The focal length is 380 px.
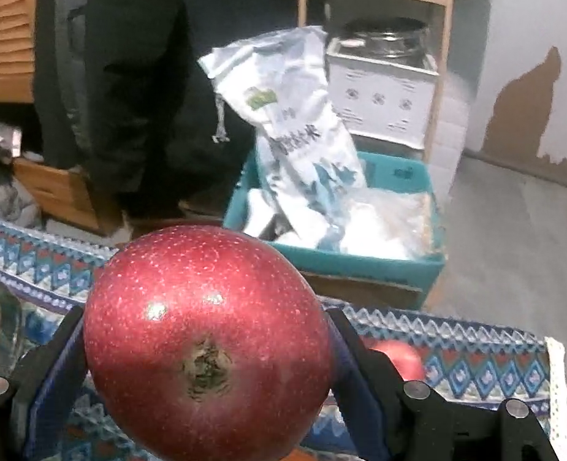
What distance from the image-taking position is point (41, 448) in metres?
0.060

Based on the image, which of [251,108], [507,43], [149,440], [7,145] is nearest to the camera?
[149,440]

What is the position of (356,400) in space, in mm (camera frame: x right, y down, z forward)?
(19, 41, 85)

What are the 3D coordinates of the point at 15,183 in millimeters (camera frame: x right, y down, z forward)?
(-810, -142, 941)

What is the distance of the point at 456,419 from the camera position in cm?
7.3

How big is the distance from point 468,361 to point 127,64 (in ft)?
2.118

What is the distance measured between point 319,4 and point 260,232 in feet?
2.015

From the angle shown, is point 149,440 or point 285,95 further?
point 285,95

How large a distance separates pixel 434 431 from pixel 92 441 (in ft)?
1.169

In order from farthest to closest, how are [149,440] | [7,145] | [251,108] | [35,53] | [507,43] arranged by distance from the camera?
[507,43]
[7,145]
[35,53]
[251,108]
[149,440]

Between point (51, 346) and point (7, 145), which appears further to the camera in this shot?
point (7, 145)

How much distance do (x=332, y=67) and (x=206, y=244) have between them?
67.4 cm

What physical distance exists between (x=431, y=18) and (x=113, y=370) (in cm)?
104.1

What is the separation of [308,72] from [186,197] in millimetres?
520

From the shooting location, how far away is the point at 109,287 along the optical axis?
0.089 meters

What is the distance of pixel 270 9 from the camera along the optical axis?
0.621 meters

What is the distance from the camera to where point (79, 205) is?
3.112 feet

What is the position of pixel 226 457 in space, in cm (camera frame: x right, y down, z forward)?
(-1.1, 5.3, 7.7)

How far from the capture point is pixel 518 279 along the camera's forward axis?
3.351ft

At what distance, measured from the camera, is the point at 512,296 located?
0.969m

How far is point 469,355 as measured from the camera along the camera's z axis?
401 mm

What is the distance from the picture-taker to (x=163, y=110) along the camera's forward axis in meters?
0.665

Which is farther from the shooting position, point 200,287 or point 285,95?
point 285,95
